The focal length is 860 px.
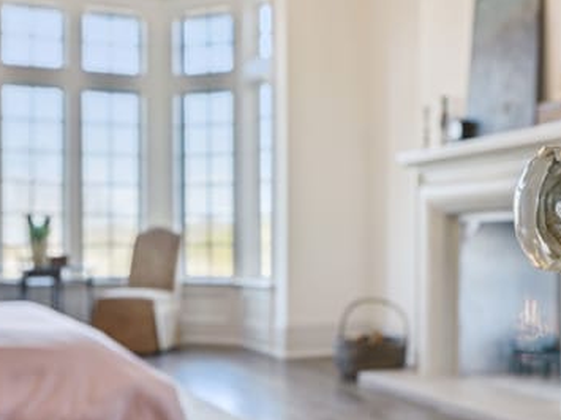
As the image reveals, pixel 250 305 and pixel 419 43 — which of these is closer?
pixel 419 43

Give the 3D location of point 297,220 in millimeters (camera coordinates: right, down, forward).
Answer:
(132, 79, 6527)

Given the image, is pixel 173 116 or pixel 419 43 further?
pixel 173 116

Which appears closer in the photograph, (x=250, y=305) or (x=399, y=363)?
(x=399, y=363)

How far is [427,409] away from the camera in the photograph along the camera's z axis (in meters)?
4.56

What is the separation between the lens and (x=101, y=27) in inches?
314

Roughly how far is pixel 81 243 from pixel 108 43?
1878 mm

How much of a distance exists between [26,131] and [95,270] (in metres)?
1.40

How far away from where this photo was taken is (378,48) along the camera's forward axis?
666cm

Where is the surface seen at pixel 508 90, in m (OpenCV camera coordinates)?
(1.25, -0.65, 4.72)

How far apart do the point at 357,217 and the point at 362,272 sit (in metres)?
0.43

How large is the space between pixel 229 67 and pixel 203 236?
1.55 m

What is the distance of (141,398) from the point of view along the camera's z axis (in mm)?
2782

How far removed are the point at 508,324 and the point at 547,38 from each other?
174 centimetres

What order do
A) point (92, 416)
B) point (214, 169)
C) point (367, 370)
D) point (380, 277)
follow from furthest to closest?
point (214, 169) → point (380, 277) → point (367, 370) → point (92, 416)

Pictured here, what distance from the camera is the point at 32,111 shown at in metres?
7.75

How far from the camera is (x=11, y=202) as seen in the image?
24.9ft

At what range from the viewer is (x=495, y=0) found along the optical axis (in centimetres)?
492

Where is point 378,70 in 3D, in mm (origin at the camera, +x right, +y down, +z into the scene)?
(759, -1083, 6664)

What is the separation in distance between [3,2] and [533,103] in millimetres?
5024

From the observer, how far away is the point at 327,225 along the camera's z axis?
6.61 meters

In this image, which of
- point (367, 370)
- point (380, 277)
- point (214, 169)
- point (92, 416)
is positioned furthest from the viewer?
point (214, 169)

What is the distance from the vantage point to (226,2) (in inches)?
303
